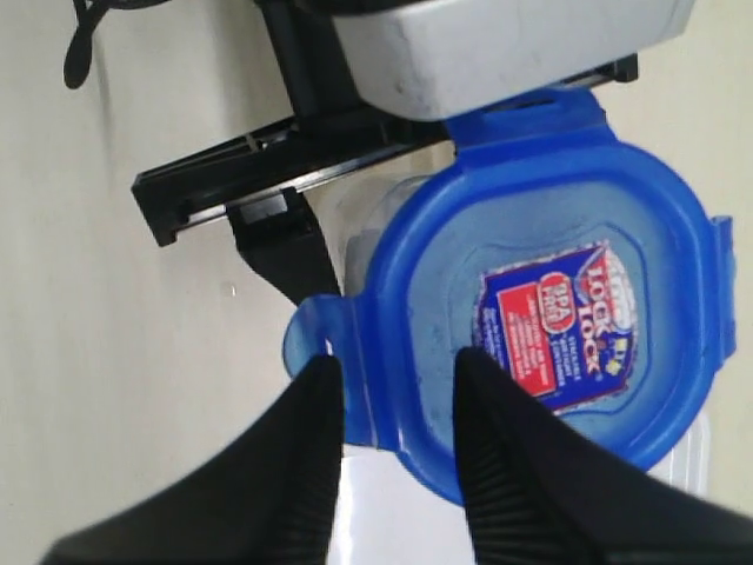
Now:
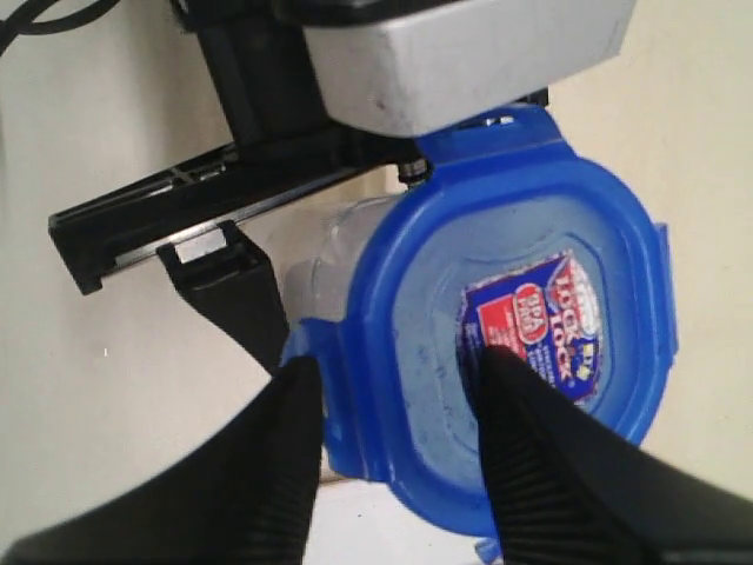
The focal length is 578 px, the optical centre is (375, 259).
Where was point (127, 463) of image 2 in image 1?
[229, 390]
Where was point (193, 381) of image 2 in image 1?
[279, 323]
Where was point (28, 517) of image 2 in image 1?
[152, 434]
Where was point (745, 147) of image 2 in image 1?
out of view
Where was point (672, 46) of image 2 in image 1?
out of view
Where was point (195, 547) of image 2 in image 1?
on the gripper
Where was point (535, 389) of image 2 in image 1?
on the gripper
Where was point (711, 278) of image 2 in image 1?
out of view
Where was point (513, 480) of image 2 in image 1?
on the gripper
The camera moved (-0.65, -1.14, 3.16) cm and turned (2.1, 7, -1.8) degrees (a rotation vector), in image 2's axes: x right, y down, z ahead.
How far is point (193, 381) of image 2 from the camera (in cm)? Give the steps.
In image 1: (279, 323)
Lens distortion: small
With the camera's turn undone = (279, 323) rotated by (-2.1, -7, 1.8) degrees = (202, 342)
Parallax in y = 342 - 381 = -39 px
Pixels from centre = 342 - 259 = 83 px
Depth = (focal length * move down - pixels from centre * move ahead) / parallax = (578 * (-1.14) - 83 * 3.16) / (-39) = (-658.92 - 262.28) / (-39) = -921.2 / (-39) = 23.6 cm
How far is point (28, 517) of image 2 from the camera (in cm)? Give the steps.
In image 1: (152, 434)
Lens distortion: small
With the camera's turn undone = (152, 434) rotated by (-2.1, -7, 1.8) degrees = (57, 460)
Parallax in y = 460 - 517 = -57 px
Pixels from centre = 460 - 259 = 201 px
Depth = (focal length * move down - pixels from centre * move ahead) / parallax = (578 * (-1.14) - 201 * 3.16) / (-57) = (-658.92 - 635.16) / (-57) = -1294.08 / (-57) = 22.7 cm
